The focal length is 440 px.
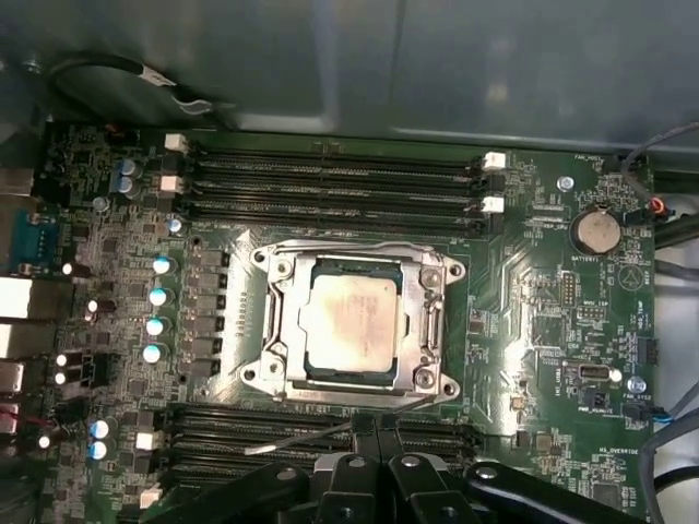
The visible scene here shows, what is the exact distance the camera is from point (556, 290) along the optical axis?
0.677ft

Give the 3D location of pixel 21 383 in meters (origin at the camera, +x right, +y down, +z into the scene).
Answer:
(-0.145, 0.052, 0.191)

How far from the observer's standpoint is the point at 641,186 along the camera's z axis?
0.194 metres

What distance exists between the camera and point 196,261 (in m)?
0.209

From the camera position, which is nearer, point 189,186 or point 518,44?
point 518,44

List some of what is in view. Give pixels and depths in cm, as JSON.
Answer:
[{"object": "thin metal lever", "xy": [296, 439], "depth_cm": 19.9}, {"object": "cpu cover", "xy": [429, 317], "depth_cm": 20.0}]

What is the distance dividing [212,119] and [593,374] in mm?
218

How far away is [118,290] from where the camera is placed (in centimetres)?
20.9

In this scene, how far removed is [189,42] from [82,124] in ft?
0.336

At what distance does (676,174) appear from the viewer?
0.224 m

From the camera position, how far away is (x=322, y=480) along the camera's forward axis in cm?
11.0

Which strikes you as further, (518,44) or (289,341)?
(289,341)

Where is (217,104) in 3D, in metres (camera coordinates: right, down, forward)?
(-0.060, -0.076, 0.202)

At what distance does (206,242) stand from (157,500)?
11.6 cm

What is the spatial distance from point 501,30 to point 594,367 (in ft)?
0.501

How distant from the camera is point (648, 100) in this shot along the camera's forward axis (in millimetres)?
164

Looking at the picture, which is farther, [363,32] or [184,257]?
[184,257]

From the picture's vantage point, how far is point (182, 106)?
0.642 ft
